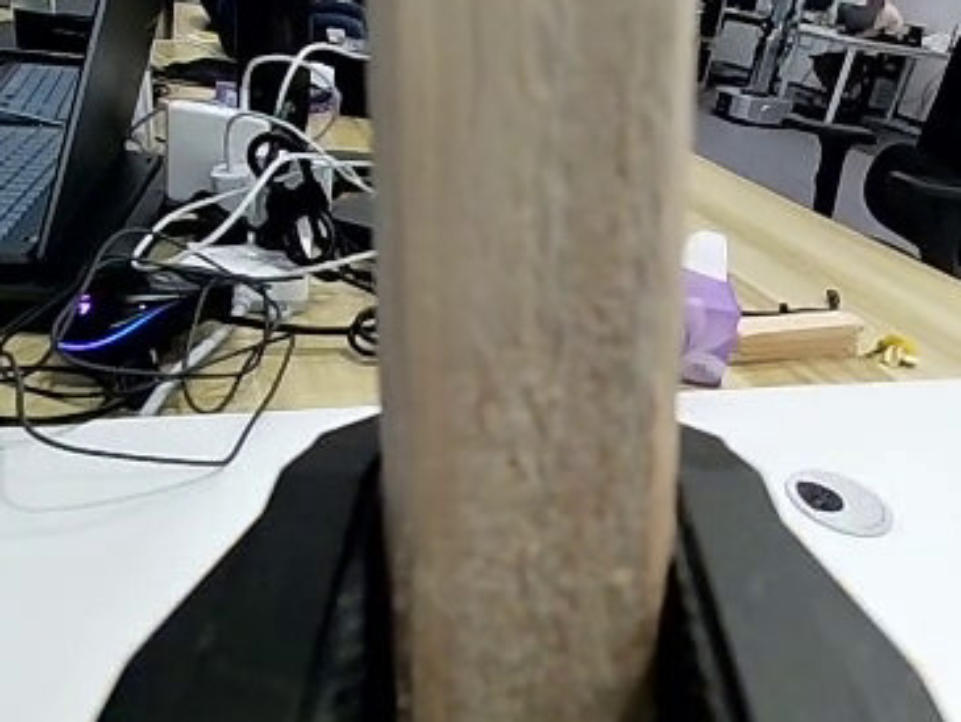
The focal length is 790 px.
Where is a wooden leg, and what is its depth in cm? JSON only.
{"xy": [527, 154], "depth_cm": 5.9}
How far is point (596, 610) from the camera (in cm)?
6.3
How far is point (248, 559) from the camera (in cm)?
6.5
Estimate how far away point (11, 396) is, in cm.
41.7
